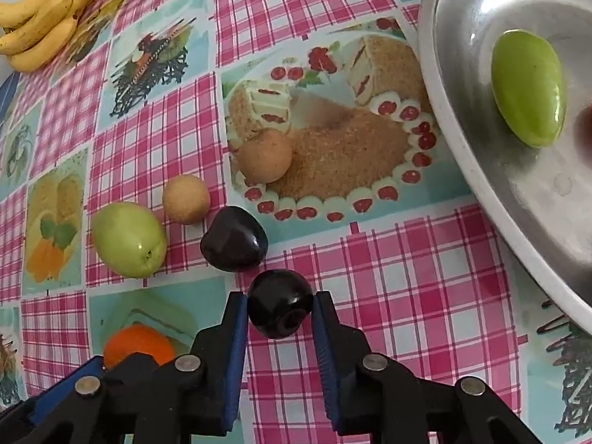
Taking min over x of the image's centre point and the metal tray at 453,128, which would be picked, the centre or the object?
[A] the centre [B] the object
A
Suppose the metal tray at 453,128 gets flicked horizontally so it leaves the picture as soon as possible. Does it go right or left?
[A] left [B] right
B
